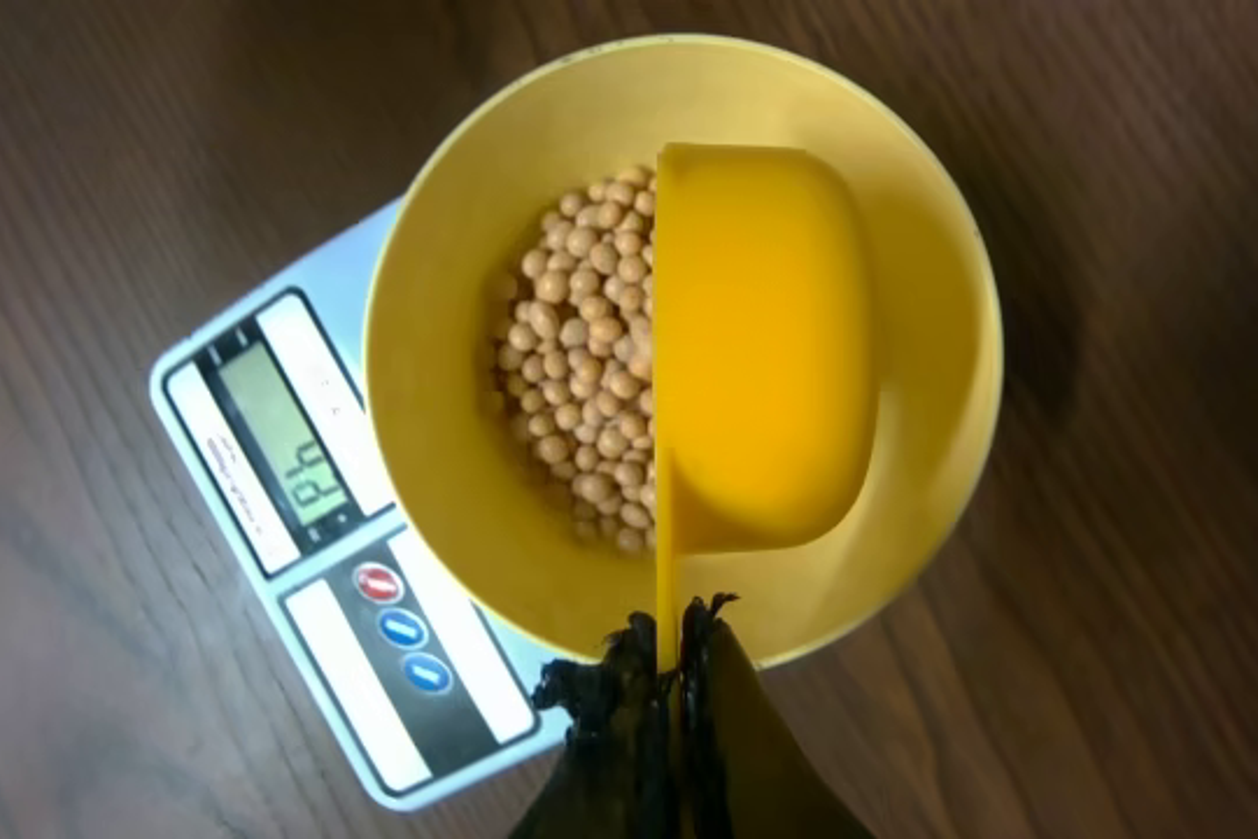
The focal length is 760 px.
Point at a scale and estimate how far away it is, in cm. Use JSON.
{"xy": [420, 672], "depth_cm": 21.1}
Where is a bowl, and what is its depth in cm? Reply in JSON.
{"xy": [639, 94], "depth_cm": 14.8}
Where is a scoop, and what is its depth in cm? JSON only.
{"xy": [762, 341], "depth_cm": 9.6}
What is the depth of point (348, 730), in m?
0.22
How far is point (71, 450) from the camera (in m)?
0.24
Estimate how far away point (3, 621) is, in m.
0.24
